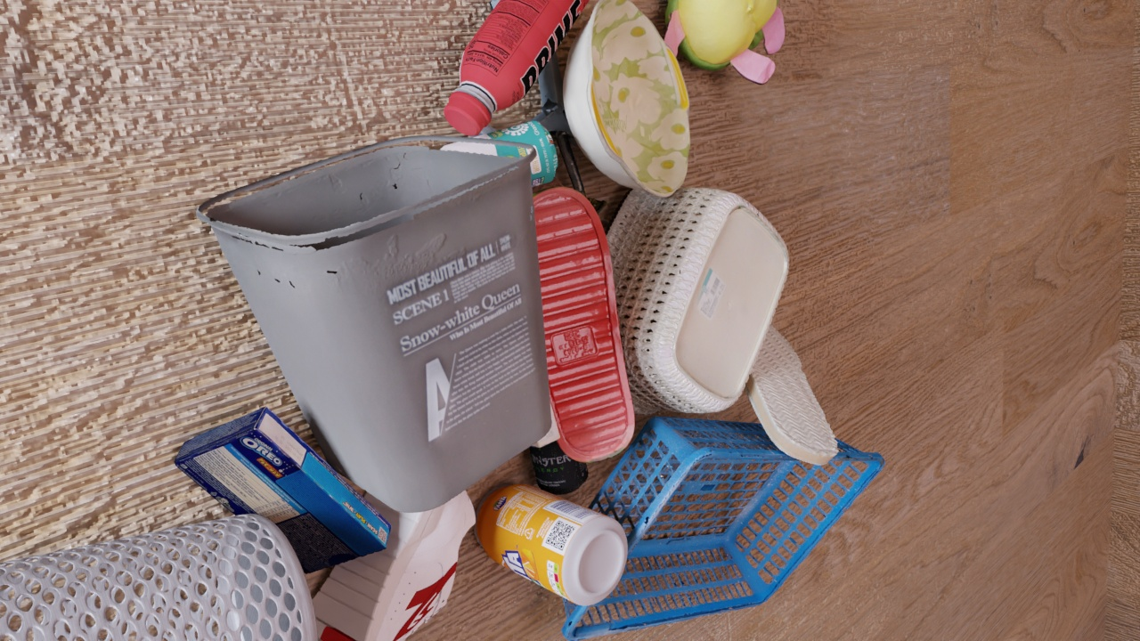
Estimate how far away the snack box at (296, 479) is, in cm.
61.3
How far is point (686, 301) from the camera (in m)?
0.77
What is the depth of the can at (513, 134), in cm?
70.6
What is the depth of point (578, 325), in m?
0.72
